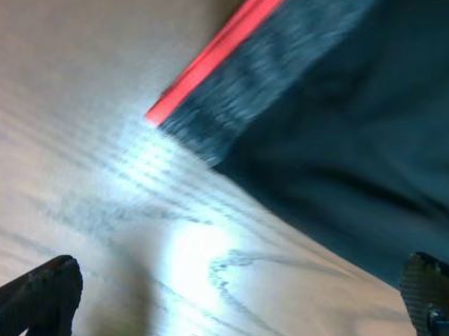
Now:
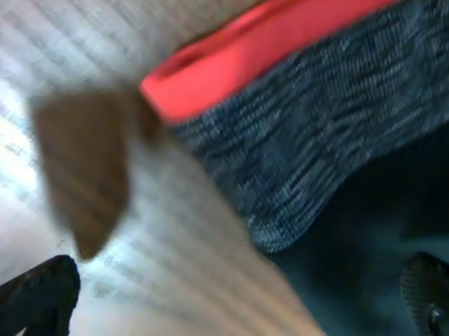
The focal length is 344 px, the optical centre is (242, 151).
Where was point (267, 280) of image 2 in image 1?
[243, 195]
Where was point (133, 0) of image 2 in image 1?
[141, 87]
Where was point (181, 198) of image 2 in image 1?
[186, 162]
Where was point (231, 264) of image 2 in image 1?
[222, 190]
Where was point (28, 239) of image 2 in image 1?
[130, 196]
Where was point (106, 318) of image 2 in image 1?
[173, 231]
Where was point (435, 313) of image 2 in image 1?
on the gripper
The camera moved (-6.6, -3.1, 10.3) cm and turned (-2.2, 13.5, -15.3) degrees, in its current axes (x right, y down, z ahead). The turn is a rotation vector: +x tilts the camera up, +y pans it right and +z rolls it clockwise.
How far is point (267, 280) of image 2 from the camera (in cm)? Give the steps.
In image 1: (243, 195)
Lens distortion: small
Without the rotation = (243, 195) rotated by (2.2, -13.5, 15.3) degrees = (151, 171)
Disparity in x = 151 - 267 = -116 px
Pixels from centre = 151 - 242 = -91 px
Depth = (focal length * move right - pixels from centre * move ahead) / disparity = (344 * (-6.6) - (-91) * 10.3) / (-116) = (-2270.4 - (-937.3)) / (-116) = -1333.1 / (-116) = 11.5 cm
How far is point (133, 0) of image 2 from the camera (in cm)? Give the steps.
In image 1: (141, 87)
Lens distortion: small
Without the rotation = (141, 87) rotated by (2.2, -13.5, 15.3) degrees = (70, 28)
Disparity in x = 70 - 133 = -63 px
Pixels from centre = 70 - 242 = -172 px
Depth = (focal length * move right - pixels from centre * move ahead) / disparity = (344 * (-6.6) - (-172) * 10.3) / (-63) = (-2270.4 - (-1771.6)) / (-63) = -498.8 / (-63) = 7.9 cm
